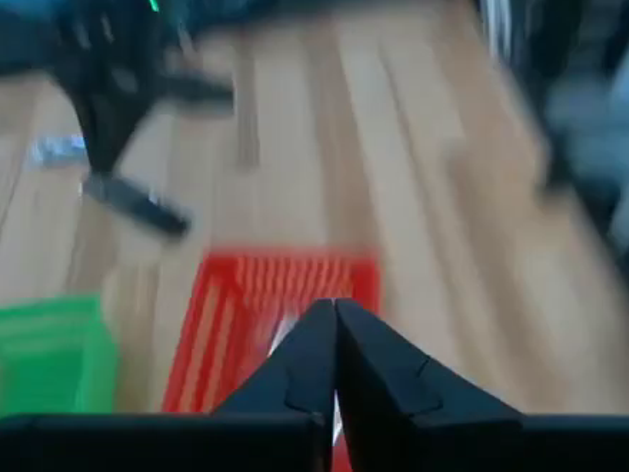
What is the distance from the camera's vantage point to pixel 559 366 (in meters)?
0.290

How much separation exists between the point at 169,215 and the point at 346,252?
155 millimetres

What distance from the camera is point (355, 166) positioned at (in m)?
0.397

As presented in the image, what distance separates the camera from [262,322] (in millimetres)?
328

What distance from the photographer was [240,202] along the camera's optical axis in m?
0.392

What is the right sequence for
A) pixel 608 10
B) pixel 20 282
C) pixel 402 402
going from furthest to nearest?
pixel 608 10
pixel 20 282
pixel 402 402

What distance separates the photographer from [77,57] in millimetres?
284

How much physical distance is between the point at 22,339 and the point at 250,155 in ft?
0.763

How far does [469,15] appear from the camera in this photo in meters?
0.487

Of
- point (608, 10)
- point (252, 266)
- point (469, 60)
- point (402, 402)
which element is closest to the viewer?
point (402, 402)

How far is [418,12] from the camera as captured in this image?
19.75 inches

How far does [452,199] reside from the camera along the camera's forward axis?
0.366m

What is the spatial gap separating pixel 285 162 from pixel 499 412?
1.203 ft

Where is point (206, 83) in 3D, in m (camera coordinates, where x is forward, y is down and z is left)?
(0.296, -0.098, 0.070)

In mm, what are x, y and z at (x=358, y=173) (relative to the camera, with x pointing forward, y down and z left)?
(392, -52, -36)

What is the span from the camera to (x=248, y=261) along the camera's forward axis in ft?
0.977

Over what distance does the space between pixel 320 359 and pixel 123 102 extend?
0.993ft

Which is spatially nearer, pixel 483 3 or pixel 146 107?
pixel 146 107

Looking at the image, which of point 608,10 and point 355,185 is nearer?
point 355,185

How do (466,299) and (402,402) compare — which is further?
(466,299)

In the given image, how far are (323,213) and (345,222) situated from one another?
0.020 m

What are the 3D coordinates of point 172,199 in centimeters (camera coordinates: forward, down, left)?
(40.3, -3.2, 12.5)

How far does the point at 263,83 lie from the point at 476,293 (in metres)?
0.294
